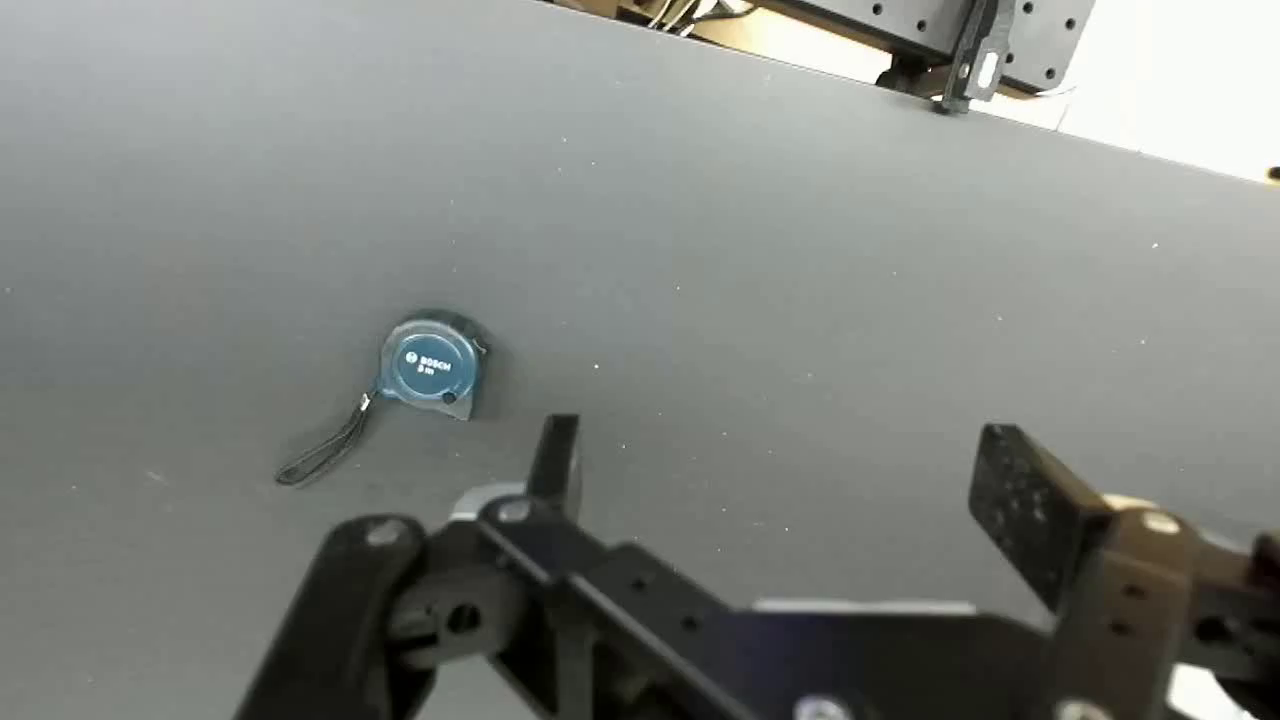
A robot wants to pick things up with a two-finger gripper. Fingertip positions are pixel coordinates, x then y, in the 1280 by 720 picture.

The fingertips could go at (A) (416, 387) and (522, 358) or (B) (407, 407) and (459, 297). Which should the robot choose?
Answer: B

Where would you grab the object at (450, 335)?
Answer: [[374, 336], [500, 373]]

